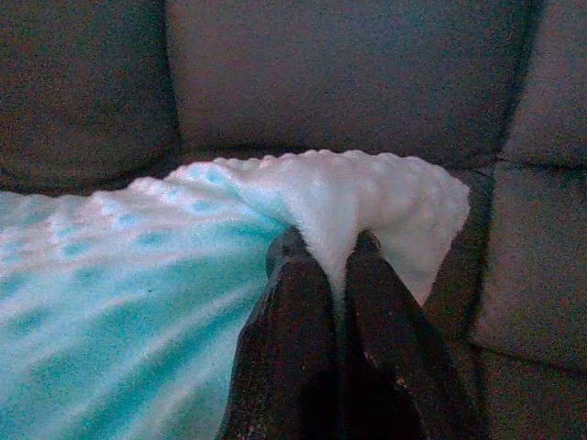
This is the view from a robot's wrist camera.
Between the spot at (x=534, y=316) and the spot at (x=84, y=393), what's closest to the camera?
spot at (x=84, y=393)

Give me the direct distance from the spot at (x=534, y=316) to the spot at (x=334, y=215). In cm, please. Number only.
47.9

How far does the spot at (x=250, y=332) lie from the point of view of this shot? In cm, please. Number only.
6.6

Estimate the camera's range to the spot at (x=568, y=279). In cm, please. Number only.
43.1

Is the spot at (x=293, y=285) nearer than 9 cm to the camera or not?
yes

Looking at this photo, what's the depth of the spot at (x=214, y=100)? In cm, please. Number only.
54.0

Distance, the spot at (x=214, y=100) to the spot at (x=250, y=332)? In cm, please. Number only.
52.2

